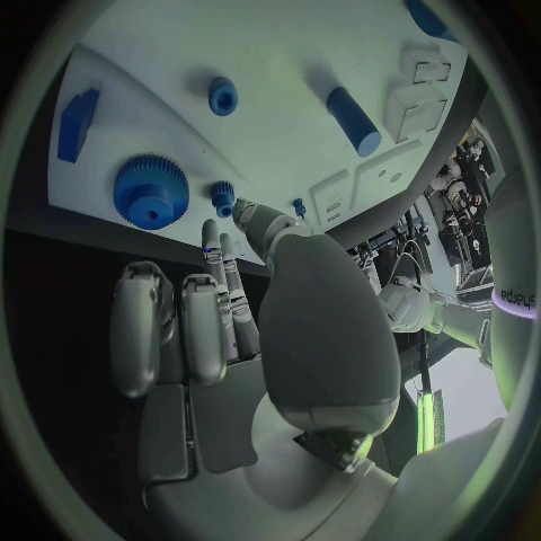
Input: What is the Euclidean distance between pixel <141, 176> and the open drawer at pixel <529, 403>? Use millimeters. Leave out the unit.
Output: not found
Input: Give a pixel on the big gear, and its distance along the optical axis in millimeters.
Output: <150, 192>, 82 mm
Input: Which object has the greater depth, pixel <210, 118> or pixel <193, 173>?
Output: pixel <193, 173>
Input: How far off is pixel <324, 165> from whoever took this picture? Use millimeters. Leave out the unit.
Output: 141
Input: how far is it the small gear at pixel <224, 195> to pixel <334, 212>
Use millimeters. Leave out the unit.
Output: 185
